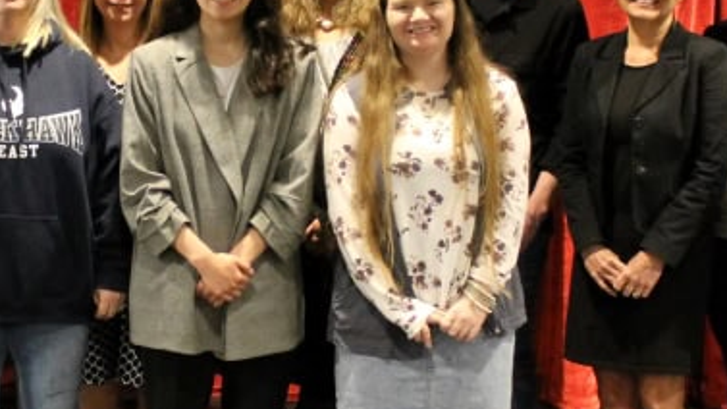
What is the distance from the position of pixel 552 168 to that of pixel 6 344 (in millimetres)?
1314

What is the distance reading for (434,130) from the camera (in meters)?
2.59

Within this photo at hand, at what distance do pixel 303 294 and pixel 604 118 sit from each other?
778 millimetres

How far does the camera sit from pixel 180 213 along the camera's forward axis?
255 cm

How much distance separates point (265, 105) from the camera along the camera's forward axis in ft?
8.59

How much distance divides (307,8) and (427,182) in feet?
2.07

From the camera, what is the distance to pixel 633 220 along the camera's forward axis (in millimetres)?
2895

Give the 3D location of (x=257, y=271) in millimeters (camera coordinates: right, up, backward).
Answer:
(-217, -136, -2599)

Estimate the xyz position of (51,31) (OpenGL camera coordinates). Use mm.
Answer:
(-661, 367, -2662)

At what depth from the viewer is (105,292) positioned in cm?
268

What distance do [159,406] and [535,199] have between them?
3.41ft

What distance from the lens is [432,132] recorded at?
8.49 feet

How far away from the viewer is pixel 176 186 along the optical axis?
8.49ft

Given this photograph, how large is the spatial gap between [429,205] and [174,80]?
575 millimetres

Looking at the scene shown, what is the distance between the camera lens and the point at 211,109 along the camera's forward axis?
259cm

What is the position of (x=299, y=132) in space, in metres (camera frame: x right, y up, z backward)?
(-0.13, 0.15, -2.65)

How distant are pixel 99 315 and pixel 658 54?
136cm

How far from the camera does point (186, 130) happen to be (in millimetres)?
2580
